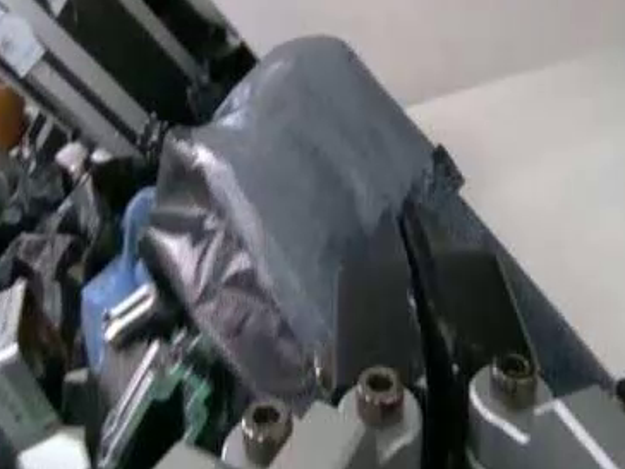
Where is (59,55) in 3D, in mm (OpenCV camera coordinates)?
(-545, -289, 1230)

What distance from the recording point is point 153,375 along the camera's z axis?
0.275 meters

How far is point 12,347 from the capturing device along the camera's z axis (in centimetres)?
25.7

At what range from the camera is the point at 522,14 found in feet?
1.854

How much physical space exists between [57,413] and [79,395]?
0.015 meters

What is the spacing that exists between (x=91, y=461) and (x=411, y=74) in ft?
1.862

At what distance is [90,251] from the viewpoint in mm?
861

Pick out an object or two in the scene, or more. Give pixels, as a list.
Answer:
- film (285, 213)

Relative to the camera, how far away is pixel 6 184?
114.6 centimetres

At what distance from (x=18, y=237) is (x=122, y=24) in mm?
422

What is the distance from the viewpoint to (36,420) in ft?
0.904

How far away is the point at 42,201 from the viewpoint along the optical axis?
1.071m

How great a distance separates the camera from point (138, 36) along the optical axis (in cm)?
126.7

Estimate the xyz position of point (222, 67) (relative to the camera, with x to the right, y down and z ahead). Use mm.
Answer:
(-211, -294, 1326)

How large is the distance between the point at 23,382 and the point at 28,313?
0.025 metres
